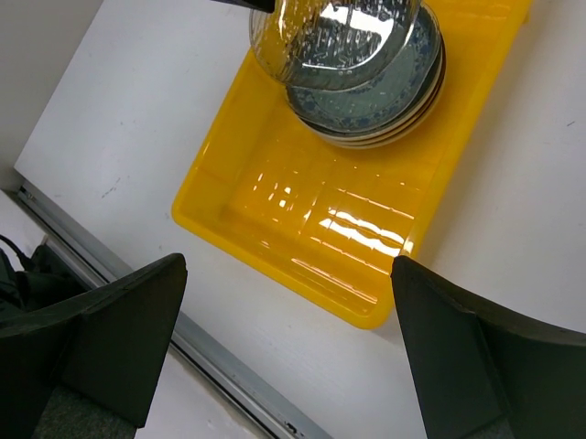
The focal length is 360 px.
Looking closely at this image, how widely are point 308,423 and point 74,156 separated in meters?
0.526

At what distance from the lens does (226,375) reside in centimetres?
37.8

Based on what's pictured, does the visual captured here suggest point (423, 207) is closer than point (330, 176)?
Yes

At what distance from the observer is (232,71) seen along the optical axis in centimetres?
47.2

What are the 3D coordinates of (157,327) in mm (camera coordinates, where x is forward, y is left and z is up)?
(120, 49, -37)

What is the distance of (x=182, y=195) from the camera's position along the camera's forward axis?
376 millimetres

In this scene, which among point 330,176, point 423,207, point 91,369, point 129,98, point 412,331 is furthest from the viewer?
point 129,98

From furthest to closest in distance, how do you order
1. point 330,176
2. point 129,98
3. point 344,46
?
1. point 129,98
2. point 330,176
3. point 344,46

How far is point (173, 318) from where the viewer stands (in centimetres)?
13.7

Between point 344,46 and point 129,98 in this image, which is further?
point 129,98

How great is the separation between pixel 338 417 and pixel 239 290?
16.0 centimetres

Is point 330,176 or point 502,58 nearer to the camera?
point 502,58

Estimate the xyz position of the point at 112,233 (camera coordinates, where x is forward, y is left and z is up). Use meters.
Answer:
(0.496, 0.262, -0.023)

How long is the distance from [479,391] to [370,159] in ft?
1.000

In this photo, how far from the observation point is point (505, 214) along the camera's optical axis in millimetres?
305

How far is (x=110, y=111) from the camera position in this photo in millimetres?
560

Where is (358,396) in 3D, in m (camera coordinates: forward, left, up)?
(0.320, -0.051, -0.161)

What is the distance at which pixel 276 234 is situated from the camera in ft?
1.273

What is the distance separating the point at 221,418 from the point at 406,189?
29.4 centimetres

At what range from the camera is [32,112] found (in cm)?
62.8

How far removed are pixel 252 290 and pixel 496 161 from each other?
27.0 cm

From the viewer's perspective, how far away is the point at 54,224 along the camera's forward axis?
1.841ft

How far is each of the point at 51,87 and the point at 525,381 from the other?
79.5cm

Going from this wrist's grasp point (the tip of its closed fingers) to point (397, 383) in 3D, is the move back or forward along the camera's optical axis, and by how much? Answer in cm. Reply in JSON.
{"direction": "forward", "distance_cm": 16.1}

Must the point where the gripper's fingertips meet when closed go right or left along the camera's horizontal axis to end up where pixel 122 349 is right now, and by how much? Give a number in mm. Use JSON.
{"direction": "left", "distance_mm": 43}

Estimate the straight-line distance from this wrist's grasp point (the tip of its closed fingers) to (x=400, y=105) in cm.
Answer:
22.7

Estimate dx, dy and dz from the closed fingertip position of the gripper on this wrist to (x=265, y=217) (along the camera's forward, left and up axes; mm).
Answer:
(250, 34, 19)
